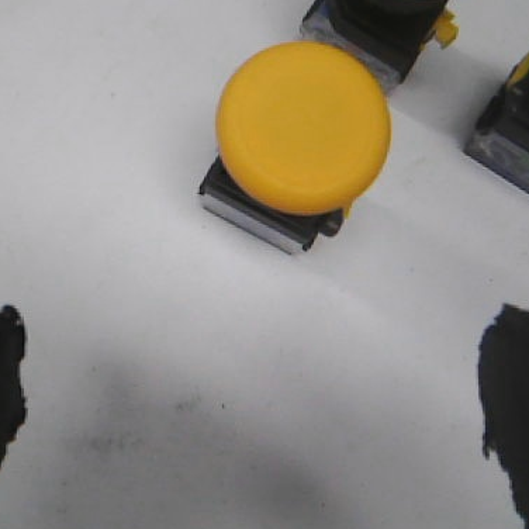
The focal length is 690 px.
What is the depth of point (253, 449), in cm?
20.3
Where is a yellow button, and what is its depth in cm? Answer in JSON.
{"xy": [303, 111], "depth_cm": 14.8}
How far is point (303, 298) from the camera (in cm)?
21.4
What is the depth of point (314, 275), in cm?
21.6
